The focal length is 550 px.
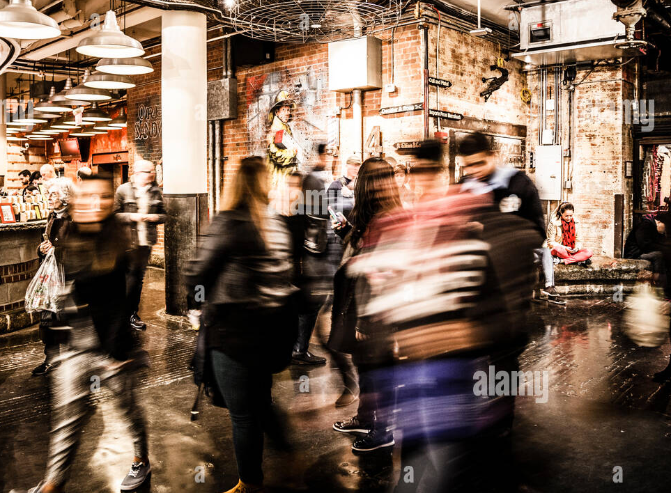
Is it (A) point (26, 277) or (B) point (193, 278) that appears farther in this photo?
(A) point (26, 277)

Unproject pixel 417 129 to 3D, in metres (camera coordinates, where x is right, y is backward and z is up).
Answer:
(1.11, -7.63, 1.61)

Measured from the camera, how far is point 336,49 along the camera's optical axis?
7901mm

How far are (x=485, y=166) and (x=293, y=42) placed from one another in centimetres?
512

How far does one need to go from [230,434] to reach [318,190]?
6.69 ft

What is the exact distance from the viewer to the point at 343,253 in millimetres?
4293

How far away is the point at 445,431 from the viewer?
7.59 ft

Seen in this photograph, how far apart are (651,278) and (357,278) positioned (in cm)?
747

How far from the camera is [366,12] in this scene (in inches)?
278

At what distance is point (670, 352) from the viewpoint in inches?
218

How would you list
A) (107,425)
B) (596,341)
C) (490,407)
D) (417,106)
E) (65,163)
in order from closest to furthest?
(490,407) < (107,425) < (596,341) < (417,106) < (65,163)

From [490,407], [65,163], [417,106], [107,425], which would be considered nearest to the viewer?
[490,407]

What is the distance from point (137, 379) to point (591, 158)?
318 inches

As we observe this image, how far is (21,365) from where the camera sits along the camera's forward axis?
517 cm

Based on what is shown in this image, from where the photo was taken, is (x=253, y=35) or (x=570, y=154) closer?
(x=253, y=35)

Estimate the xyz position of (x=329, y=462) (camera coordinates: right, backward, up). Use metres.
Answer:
(-0.04, -3.41, -1.32)

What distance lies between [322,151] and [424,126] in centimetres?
288

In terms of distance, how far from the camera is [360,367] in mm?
3459

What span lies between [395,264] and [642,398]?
10.1ft

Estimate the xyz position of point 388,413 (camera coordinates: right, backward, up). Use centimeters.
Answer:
(34, -363, -109)

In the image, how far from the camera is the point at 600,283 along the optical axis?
28.1 feet

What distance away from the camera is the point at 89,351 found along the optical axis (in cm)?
281
